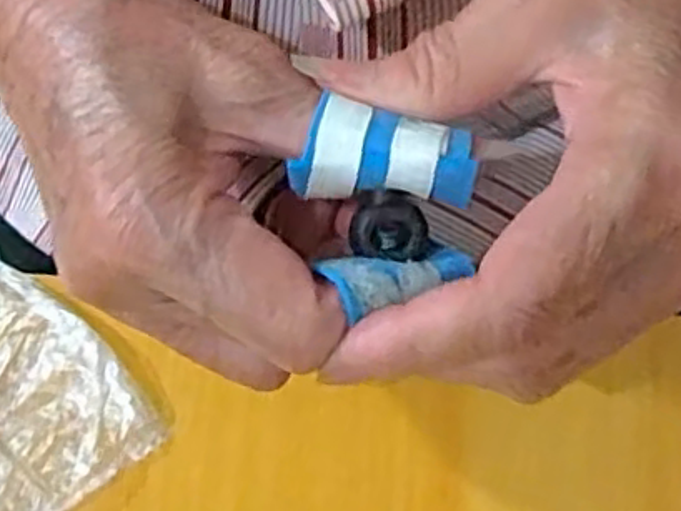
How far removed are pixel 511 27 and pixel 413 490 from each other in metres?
0.143

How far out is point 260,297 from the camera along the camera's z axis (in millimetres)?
188

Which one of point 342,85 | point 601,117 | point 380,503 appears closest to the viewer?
point 601,117

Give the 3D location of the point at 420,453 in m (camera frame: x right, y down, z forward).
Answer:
(0.024, 0.059, 0.281)

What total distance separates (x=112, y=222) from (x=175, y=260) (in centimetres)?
1.5

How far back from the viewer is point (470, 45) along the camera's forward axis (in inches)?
8.04

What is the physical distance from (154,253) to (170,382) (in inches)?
4.43

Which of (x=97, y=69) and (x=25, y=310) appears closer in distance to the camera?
(x=97, y=69)

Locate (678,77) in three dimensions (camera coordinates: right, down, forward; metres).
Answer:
(0.066, -0.035, 0.184)

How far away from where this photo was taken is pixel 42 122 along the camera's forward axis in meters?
0.205

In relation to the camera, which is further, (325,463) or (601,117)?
(325,463)

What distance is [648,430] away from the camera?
0.281 m

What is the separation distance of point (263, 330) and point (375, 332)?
0.023m

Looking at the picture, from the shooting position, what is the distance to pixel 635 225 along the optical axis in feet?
0.578

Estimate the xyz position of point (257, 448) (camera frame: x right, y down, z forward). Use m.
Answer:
(-0.025, 0.058, 0.281)

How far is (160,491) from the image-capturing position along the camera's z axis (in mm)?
279

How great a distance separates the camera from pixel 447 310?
183mm

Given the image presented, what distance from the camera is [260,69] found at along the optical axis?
20.5 centimetres

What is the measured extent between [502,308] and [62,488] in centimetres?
16.3

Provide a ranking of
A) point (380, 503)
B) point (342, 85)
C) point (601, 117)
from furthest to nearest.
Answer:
point (380, 503) > point (342, 85) > point (601, 117)

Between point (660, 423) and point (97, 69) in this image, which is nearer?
point (97, 69)

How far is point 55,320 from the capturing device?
0.290 metres

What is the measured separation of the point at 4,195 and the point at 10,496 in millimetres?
115
